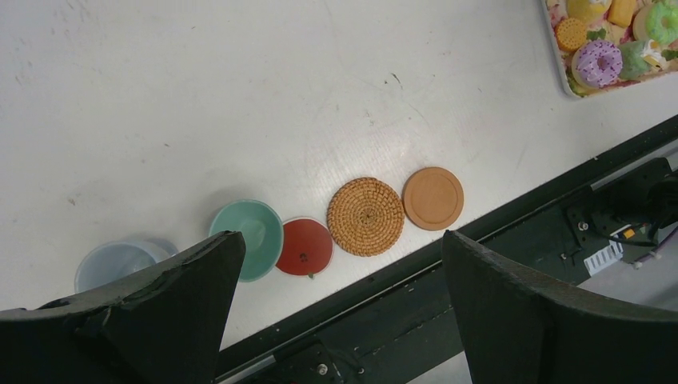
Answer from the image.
**In image pixel coordinates, with x growing rightward, does the pink donut have a larger x value than the mint green cup?**
Yes

**If fog creeps into the image from the top edge, which of the mint green cup or the pink donut is swallowed first?**
The pink donut

**Suppose the mint green cup is pushed on its left side, camera view. Does it slide toward the pink donut?**
Yes

**Cutting away the image from the bottom up, is the pink donut gone before the mint green cup?**
No

